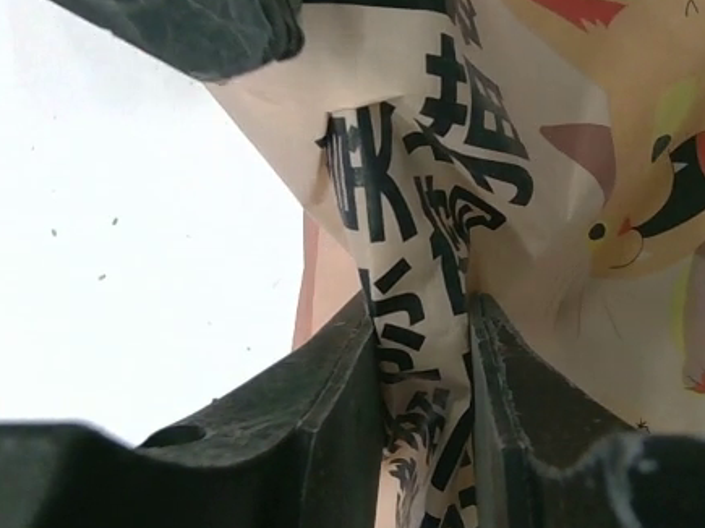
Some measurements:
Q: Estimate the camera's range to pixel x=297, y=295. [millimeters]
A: 362 millimeters
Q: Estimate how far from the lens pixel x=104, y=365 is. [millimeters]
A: 467 millimeters
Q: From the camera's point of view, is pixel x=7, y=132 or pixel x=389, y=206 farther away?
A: Pixel x=7, y=132
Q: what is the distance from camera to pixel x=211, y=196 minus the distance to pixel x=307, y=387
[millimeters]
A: 301 millimeters
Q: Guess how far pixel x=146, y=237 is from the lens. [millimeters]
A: 430 millimeters
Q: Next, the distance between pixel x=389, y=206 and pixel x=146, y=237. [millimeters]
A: 346 millimeters
